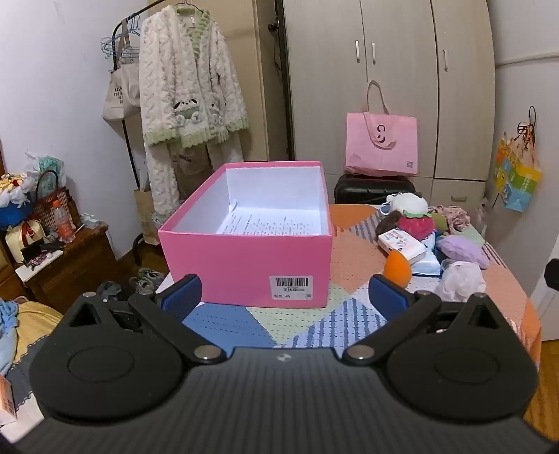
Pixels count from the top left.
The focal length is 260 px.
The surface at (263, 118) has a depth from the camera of 1287 mm.
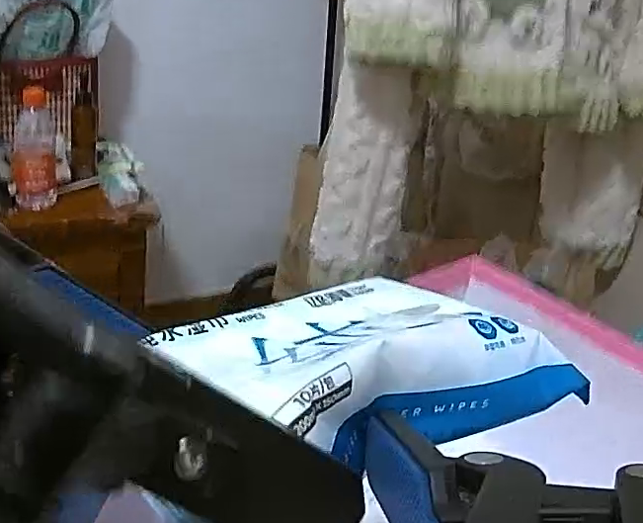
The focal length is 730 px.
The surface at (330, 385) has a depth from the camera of 132 mm.
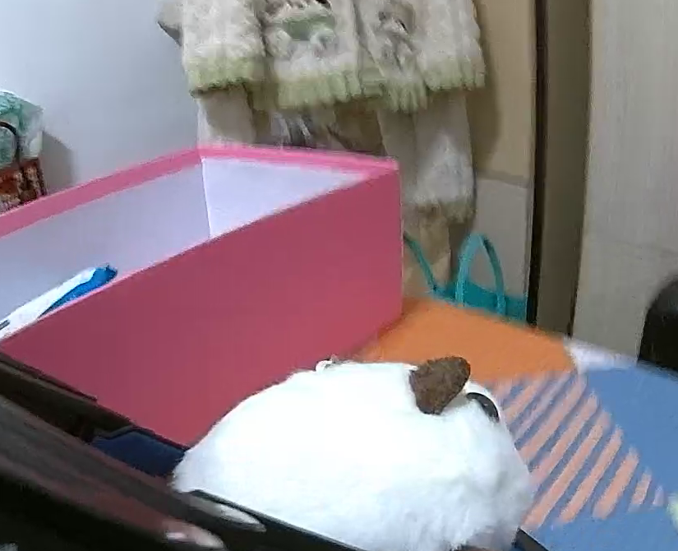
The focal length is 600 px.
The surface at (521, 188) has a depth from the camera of 1242 mm.
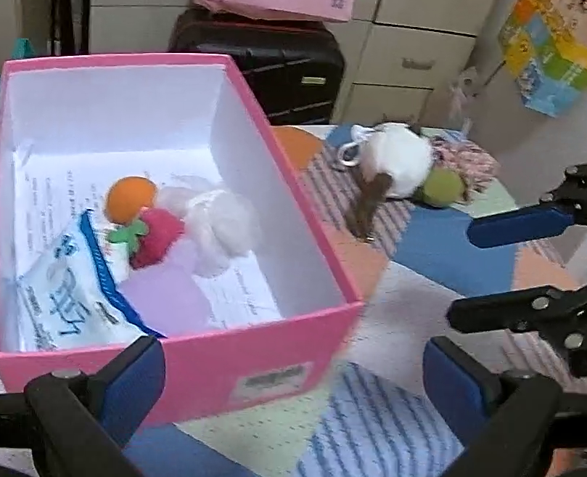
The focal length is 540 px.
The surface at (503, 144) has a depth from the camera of 1336 mm.
